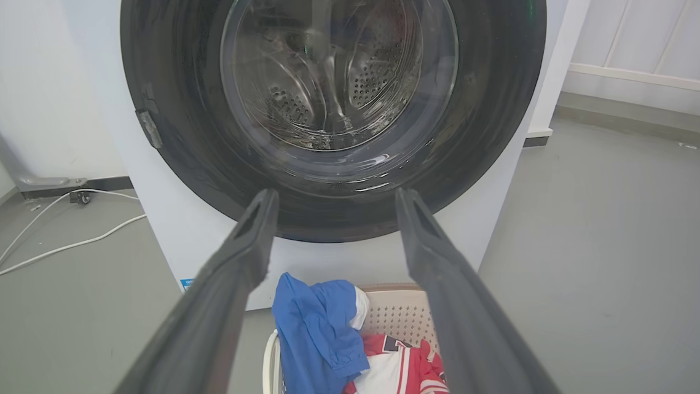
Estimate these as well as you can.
Q: Would the spot at pixel 672,63 be farther from the viewpoint than the spot at pixel 273,44?
A: yes
Q: What distance separates the spot at pixel 246,99 from the camera (m)? Just the number.
A: 0.404
Q: How far is the spot at pixel 272,5 from where the picture was taken (m)? Just the number.
A: 0.351
Q: What's the range from the camera to the spot at pixel 522,264 (m)? Just the number.
A: 0.779
